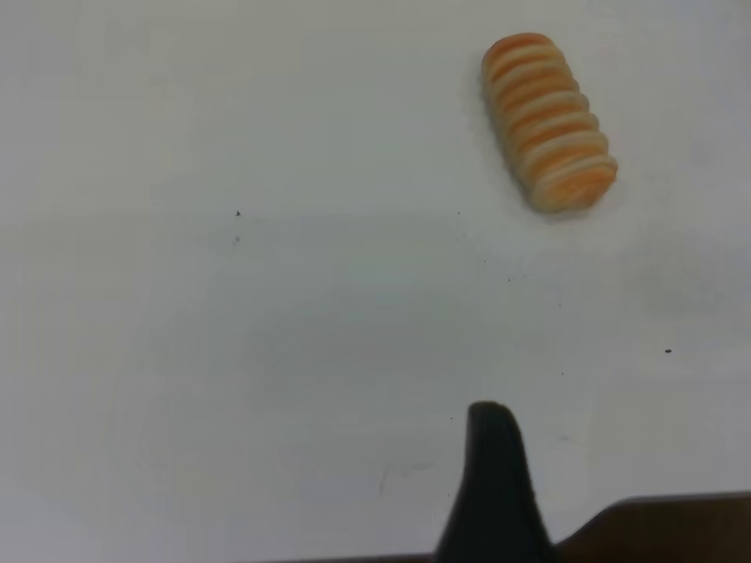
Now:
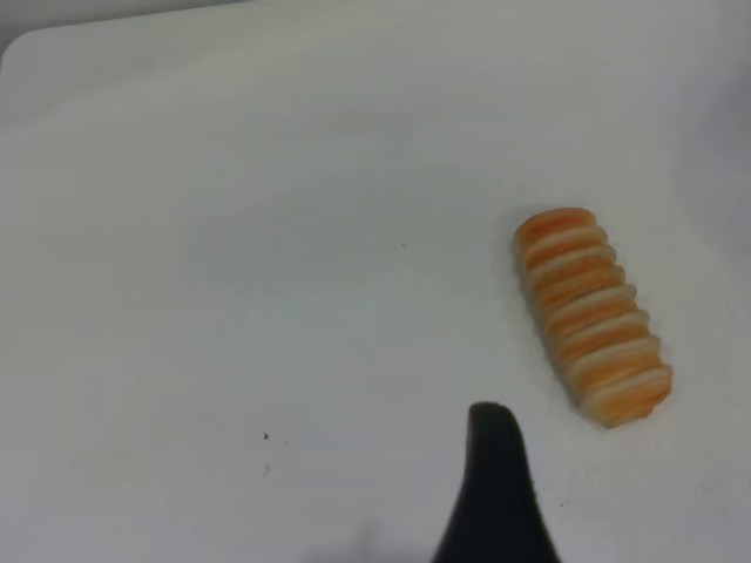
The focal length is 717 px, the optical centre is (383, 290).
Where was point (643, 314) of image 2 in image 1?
[593, 117]
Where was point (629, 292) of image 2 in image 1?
[582, 100]
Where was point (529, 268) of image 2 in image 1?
[493, 81]
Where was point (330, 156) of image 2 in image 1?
out of view
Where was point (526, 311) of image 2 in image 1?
[488, 129]
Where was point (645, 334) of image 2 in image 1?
[594, 130]
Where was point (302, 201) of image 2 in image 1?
[288, 32]
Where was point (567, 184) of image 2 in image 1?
[532, 32]
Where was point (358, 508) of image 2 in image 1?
[321, 276]
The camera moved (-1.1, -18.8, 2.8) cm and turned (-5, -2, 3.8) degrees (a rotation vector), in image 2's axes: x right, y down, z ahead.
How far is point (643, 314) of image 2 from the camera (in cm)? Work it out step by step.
In image 1: (593, 117)
Lens distortion: small
With the camera's turn undone = (593, 117) rotated by (5, 2, -3.8) degrees = (612, 32)
Parallax in y = 32 - 314 = -282 px
Pixels from centre = 32 - 290 = -258 px
Depth = (focal length · move down - pixels from centre · move ahead) / parallax = (717 · (-18.8) - (-258) · 2.8) / (-282) = (-13479.6 - (-722.4)) / (-282) = -12757.2 / (-282) = 45.2 cm
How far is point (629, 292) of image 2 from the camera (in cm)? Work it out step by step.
In image 1: (582, 100)
Lens distortion: small
With the camera's turn undone = (582, 100) rotated by (5, 2, -3.8) degrees = (600, 15)
Parallax in y = 15 - 292 = -277 px
Pixels from centre = 15 - 290 = -275 px
Depth = (focal length · move down - pixels from centre · move ahead) / parallax = (717 · (-18.8) - (-275) · 2.8) / (-277) = (-13479.6 - (-770)) / (-277) = -12709.6 / (-277) = 45.9 cm
